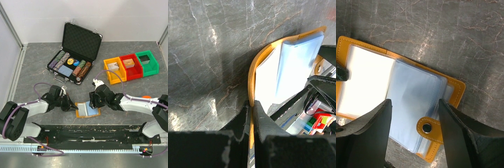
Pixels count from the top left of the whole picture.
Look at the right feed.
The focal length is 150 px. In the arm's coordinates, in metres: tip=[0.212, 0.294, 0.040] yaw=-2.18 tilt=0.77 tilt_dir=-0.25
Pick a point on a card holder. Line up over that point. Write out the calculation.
Card holder: at (408, 91)
Spot straight below the gripper: (419, 98)
Gap right in the picture ~ -0.013 m
Gap up in the picture ~ 0.007 m
Picture right, in the arm's axes = (cos(yaw), sin(yaw)) = (cos(-2.18), sin(-2.18)) = (-0.572, -0.820)
Picture up, in the arm's axes = (-sin(yaw), cos(yaw)) = (0.820, -0.572)
Move = gap right * picture right + gap up * picture up = -0.013 * (-0.572, -0.820) + 0.007 * (0.820, -0.572) = (0.013, 0.007) m
Goal = tip + move = (0.212, 0.294) + (0.013, 0.007) = (0.225, 0.301) m
Distance to move = sqrt(0.013**2 + 0.007**2) = 0.015 m
Already lined up (within 0.02 m)? 0.015 < 0.02, so yes
